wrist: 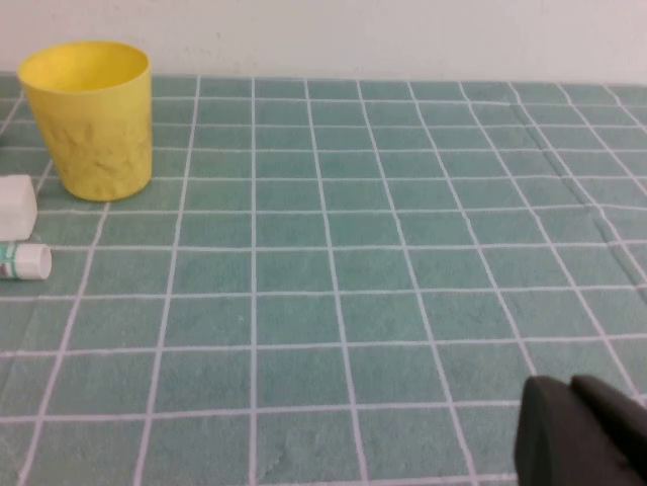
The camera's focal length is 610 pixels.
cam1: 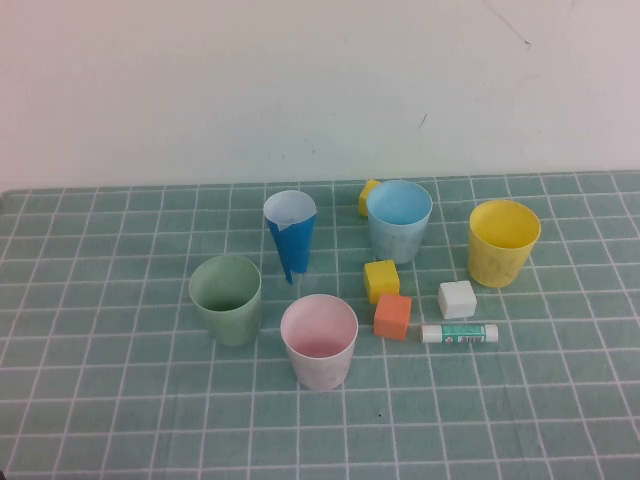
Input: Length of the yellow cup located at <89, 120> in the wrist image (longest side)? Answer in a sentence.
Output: The length of the yellow cup located at <89, 120> in the wrist image is about 107 millimeters.
